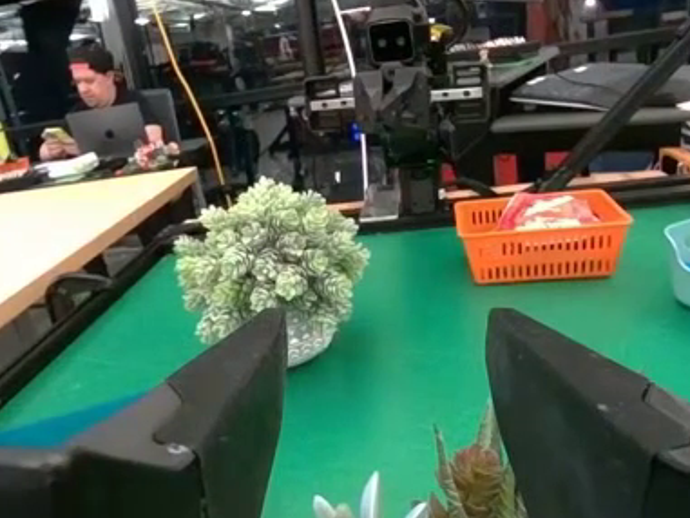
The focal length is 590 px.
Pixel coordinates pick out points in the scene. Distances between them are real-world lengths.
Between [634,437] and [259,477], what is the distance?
0.166 feet

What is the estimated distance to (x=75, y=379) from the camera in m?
0.51

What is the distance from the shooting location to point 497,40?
1.15m

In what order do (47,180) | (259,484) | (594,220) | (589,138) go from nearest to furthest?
(259,484) < (594,220) < (589,138) < (47,180)

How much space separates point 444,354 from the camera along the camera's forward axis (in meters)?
0.46

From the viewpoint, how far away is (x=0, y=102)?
3.03m

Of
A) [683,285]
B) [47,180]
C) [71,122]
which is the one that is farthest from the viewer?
[71,122]

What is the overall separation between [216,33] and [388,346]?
117.20 inches

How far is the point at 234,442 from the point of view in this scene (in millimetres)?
73

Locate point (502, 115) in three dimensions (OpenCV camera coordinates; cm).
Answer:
(28.0, -25.8, 105.5)

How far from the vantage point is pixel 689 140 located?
2.894ft

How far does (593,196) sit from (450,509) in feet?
1.63

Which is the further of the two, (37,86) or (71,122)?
(37,86)

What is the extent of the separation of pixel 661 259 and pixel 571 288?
0.11 meters

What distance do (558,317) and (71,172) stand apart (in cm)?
202.2

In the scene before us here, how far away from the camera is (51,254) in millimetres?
822

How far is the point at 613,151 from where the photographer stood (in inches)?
37.74

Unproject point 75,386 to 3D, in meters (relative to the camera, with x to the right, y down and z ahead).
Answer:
(-0.230, 0.109, 0.491)

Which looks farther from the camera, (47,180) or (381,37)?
(47,180)

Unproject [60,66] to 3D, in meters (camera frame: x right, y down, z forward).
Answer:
(-1.523, -1.032, 3.022)

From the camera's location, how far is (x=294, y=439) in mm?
390

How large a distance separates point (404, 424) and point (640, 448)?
0.34 m

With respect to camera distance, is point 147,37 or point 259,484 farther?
point 147,37
